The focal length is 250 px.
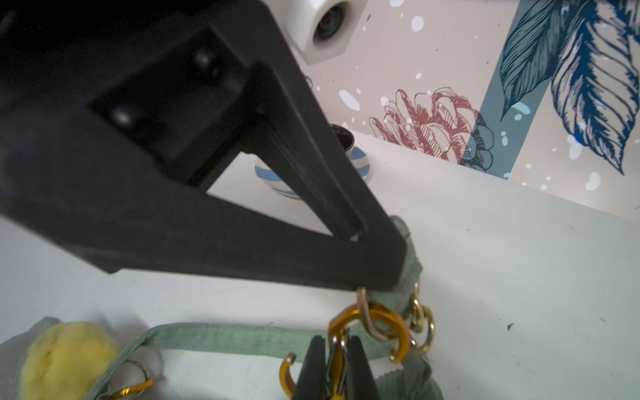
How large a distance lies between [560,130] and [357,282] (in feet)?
1.742

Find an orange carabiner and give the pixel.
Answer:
(390, 316)

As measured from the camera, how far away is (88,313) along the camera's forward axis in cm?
25.5

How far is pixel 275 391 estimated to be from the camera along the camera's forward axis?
200mm

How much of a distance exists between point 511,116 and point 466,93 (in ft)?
0.283

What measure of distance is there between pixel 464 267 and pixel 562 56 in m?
0.351

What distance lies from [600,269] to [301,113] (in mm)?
419

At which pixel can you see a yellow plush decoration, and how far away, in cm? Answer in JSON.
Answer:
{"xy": [67, 369], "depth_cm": 18.0}

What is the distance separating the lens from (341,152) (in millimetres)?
71

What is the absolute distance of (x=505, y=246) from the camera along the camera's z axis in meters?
0.312

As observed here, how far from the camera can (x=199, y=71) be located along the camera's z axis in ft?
0.191

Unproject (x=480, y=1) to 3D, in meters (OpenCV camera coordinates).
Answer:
(0.261, -0.301, 0.399)

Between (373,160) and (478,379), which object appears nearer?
(478,379)

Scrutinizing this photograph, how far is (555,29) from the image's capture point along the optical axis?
0.359 m

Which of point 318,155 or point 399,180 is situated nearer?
point 318,155

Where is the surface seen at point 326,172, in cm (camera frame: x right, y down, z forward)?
(0.2, -0.7, 7.0)

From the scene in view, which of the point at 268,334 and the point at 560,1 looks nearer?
the point at 268,334

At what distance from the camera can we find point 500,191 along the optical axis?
40.4 centimetres

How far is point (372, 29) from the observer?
0.517 meters
